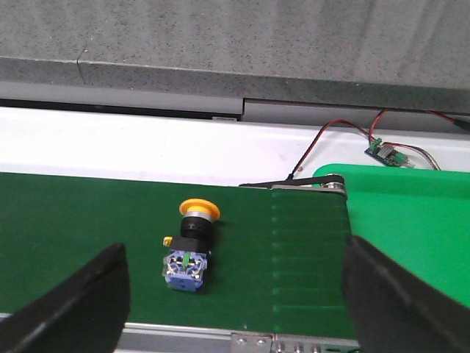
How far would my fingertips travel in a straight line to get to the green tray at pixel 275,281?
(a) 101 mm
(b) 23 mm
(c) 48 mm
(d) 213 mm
(d) 213 mm

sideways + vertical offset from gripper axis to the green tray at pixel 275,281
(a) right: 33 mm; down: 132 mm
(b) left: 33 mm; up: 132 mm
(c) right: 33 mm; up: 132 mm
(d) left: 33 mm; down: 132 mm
(a) right: 33 mm; down: 132 mm

